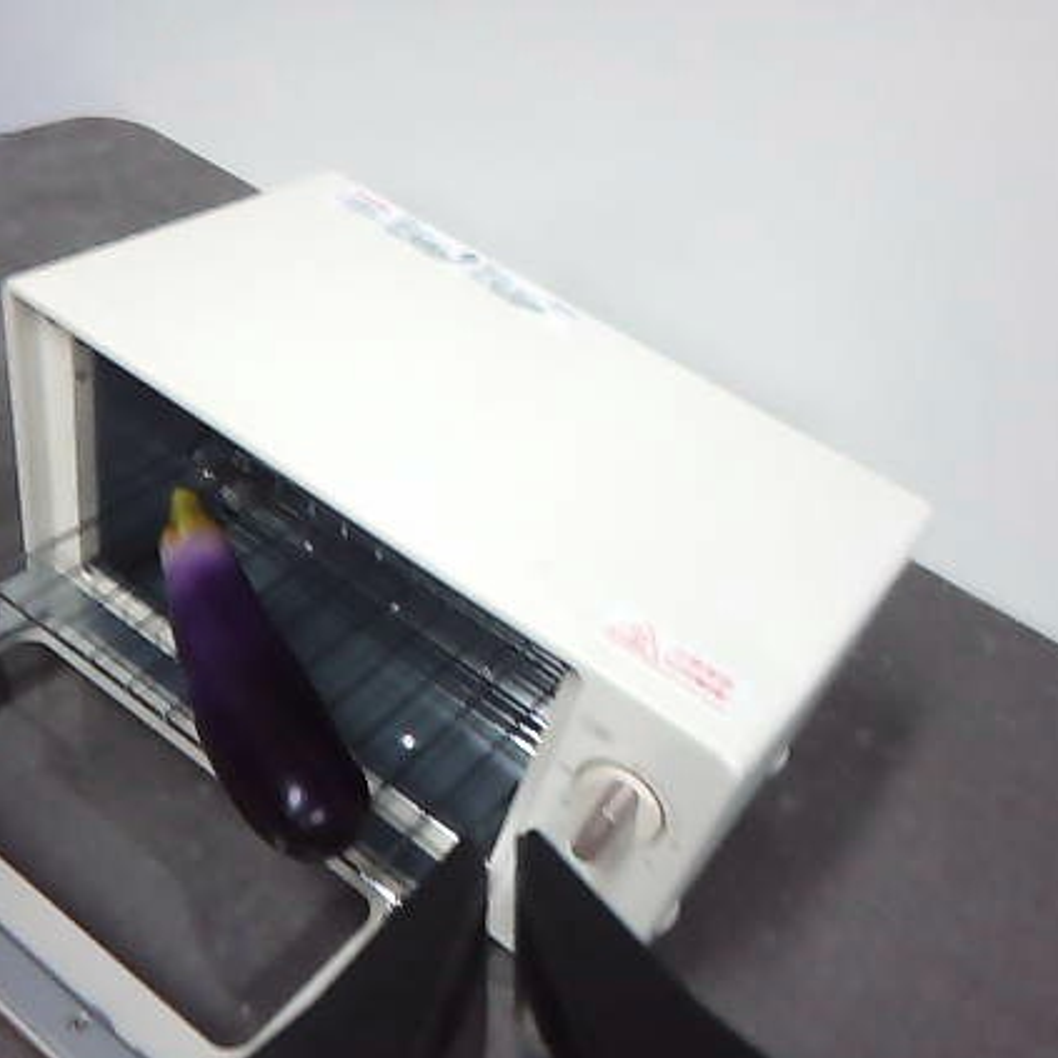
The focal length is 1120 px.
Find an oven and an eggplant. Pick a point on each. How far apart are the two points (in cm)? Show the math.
Oven: pixel (503, 428), depth ≈ 46.9 cm
Eggplant: pixel (256, 689), depth ≈ 45.2 cm
Offset across the image ≈ 14.6 cm
Depth offset = 46.9 − 45.2 = 1.7 cm
Straight-line distance = √(offset across the image² + depth offset²) = √(14.6² + 1.7²) = 14.7 cm
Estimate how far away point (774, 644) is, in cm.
41.2
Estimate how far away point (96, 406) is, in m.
0.52
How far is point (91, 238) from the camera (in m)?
0.88
